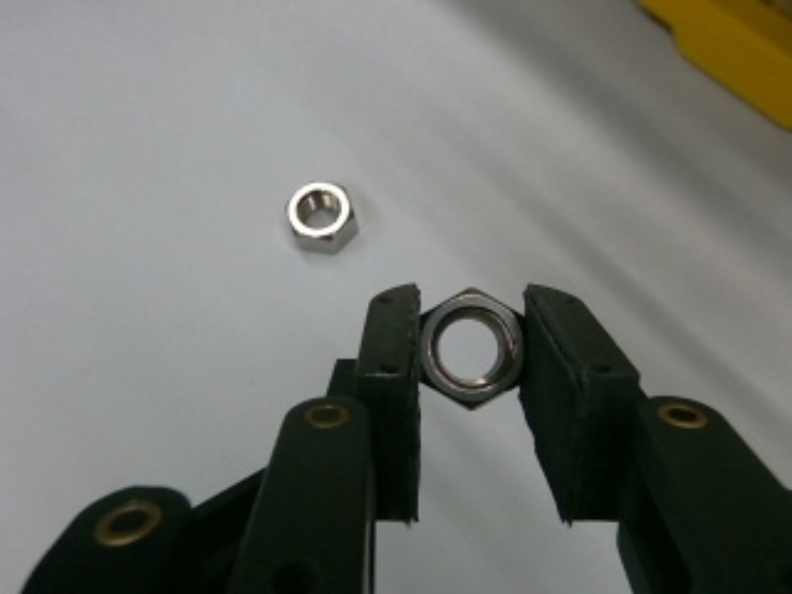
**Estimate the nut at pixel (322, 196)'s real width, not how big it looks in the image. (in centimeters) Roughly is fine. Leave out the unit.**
2

